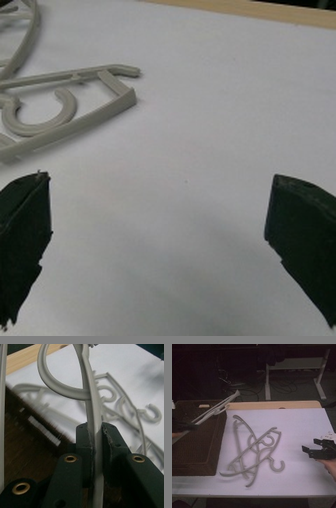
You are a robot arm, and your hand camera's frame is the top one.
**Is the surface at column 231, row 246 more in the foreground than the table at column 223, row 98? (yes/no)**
yes

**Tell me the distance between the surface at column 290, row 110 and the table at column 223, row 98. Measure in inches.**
2.1 inches

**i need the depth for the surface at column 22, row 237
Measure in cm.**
7.3 centimetres

